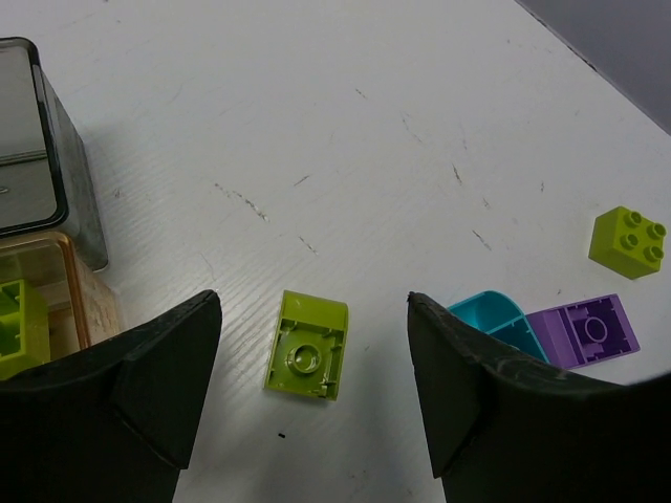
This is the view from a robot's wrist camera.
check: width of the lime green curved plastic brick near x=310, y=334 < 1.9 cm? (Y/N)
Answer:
N
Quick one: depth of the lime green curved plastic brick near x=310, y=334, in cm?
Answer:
19.1
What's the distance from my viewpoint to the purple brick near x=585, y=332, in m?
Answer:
0.212
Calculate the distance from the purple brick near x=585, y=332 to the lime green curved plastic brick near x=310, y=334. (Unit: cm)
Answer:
14.4
